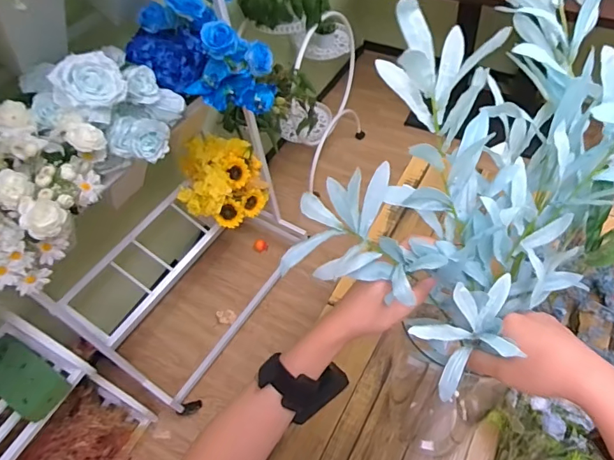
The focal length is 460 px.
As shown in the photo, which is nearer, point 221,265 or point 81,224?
point 81,224

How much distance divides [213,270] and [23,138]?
1009 mm

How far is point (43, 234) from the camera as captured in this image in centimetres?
80.3

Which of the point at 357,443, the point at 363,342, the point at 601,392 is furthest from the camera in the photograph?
the point at 363,342

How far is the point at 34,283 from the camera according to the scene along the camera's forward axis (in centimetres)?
82.5

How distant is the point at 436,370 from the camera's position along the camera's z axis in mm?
772

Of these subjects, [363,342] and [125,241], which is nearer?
[363,342]

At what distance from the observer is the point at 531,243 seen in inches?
15.97

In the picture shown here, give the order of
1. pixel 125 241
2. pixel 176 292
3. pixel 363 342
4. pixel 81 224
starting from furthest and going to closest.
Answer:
pixel 176 292, pixel 125 241, pixel 81 224, pixel 363 342

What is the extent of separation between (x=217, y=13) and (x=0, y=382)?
100.4 cm

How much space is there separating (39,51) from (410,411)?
3.225 ft

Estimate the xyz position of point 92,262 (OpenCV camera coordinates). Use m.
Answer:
(-0.600, 0.090, 1.306)

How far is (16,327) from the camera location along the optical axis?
1259mm

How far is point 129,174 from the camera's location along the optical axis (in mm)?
1247

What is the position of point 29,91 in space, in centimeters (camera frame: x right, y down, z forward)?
(-56.6, -28.3, 95.8)

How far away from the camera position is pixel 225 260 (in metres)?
1.816

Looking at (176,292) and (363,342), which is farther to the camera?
(176,292)

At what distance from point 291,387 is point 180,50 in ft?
2.958

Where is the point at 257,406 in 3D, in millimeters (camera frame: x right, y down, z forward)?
(-46, 166, 431)

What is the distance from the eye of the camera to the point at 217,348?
156.2 cm

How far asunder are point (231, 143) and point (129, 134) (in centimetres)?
49.3

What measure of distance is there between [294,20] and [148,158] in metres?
0.749

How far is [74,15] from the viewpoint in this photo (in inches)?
42.86
